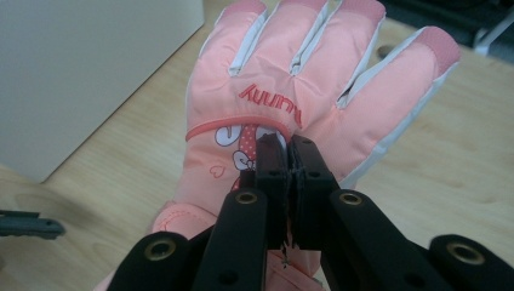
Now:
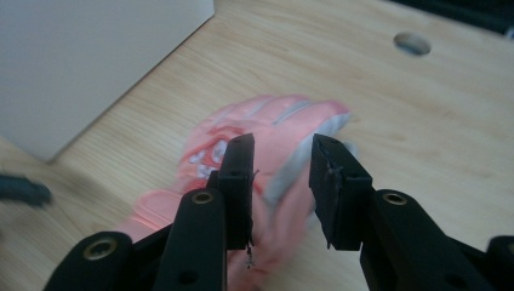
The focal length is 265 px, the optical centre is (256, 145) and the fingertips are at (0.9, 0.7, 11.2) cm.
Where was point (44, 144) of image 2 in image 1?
[40, 162]
